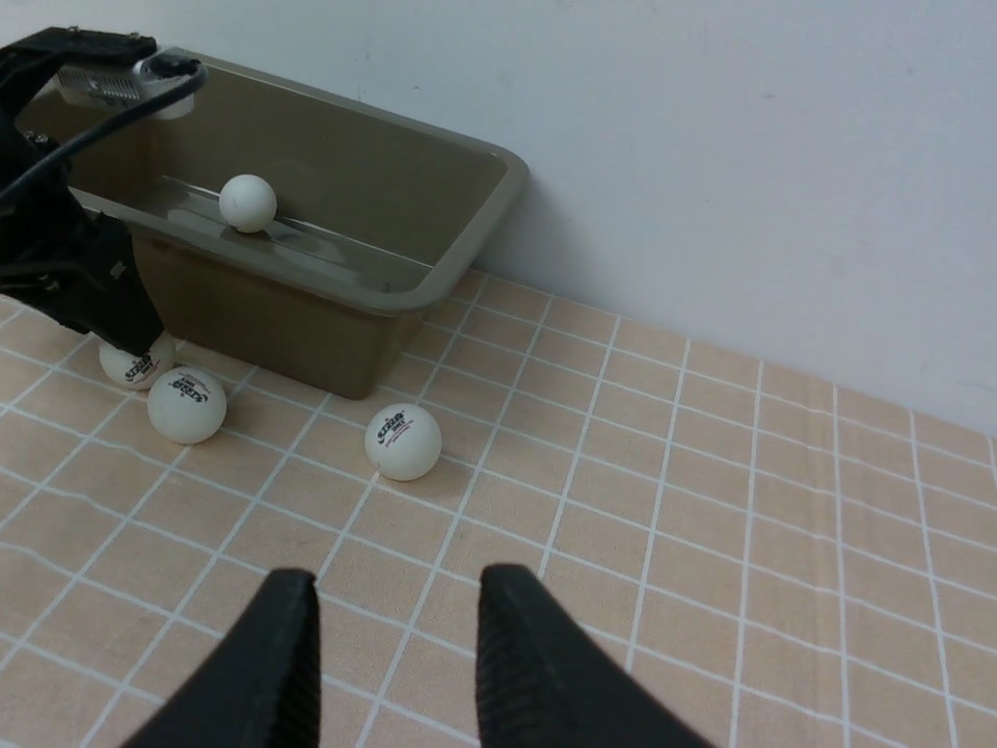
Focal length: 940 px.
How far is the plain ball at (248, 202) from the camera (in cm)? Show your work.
Real span ≈ 3.9 cm
Opposite edges: (248, 175), (248, 232)
Span in pixels = 232 - 175 = 57 px
Depth = focal length · real span / span in pixels = 940 · 3.9 / 57 = 64.3 cm
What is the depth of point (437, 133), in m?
0.628
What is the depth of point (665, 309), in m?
0.651
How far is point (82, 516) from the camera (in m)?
0.448
